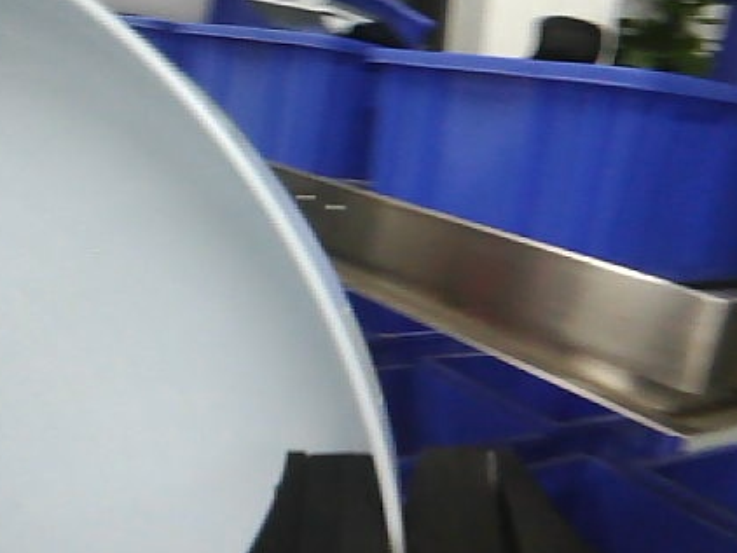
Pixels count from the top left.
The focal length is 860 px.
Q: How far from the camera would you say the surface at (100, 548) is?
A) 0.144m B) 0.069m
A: A
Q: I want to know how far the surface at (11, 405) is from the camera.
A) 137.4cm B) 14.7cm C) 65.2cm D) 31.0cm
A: B
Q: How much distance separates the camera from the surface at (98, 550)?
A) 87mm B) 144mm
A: B
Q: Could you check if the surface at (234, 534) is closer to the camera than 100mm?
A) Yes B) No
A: B
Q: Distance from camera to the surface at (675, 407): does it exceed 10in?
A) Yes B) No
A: A
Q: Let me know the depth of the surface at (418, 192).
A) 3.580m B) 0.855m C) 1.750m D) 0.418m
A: B
